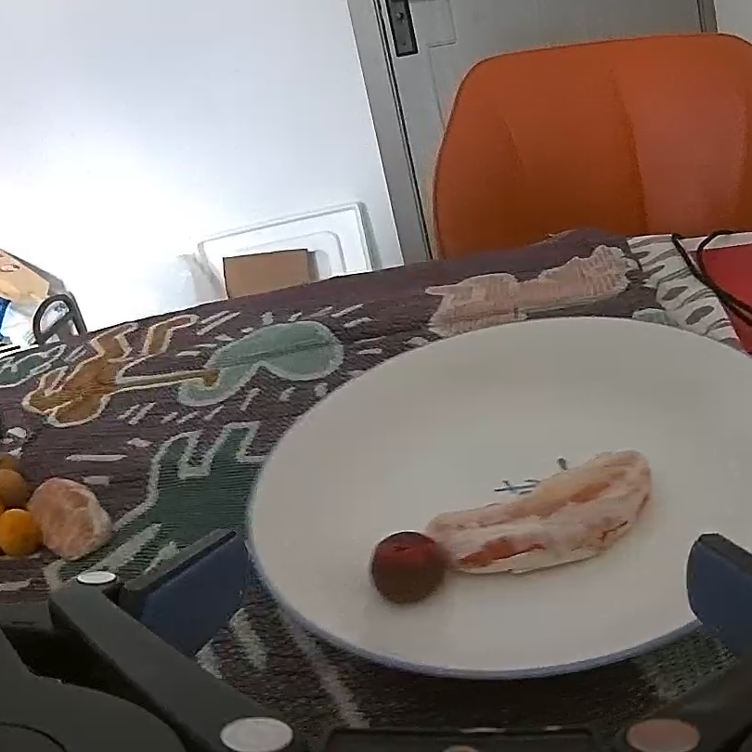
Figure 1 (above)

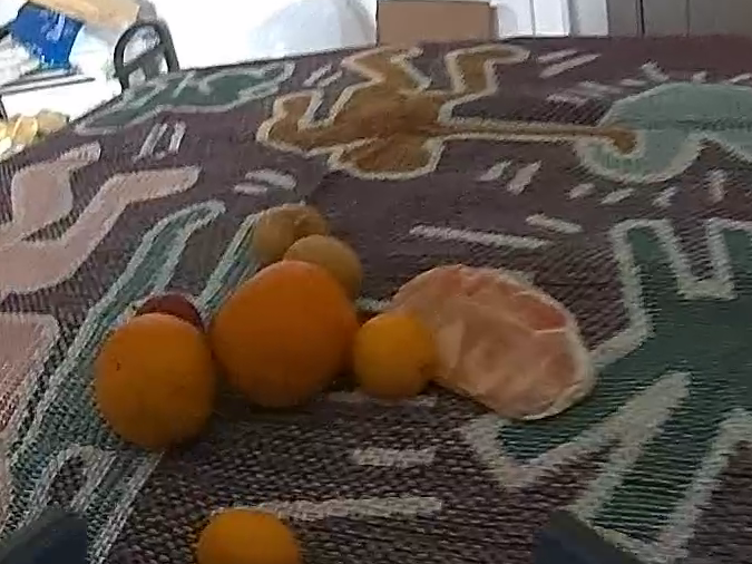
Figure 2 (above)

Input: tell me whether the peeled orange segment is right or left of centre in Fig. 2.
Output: Right
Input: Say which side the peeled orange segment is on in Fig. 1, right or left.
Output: Left
